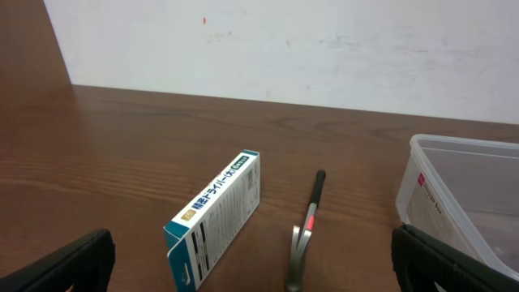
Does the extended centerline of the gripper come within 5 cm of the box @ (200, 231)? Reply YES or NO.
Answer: NO
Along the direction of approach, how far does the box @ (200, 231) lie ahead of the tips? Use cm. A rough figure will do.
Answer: 10 cm
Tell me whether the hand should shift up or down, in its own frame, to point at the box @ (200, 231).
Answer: down
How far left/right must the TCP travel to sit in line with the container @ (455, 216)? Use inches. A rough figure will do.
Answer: 6 in right
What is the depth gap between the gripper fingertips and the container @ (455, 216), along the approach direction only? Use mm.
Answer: 88 mm
